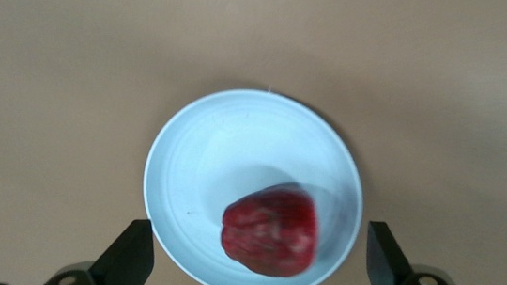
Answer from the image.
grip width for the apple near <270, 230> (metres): 0.08
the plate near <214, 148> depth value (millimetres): 340
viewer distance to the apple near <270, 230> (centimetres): 29
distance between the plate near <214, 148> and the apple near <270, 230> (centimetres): 10
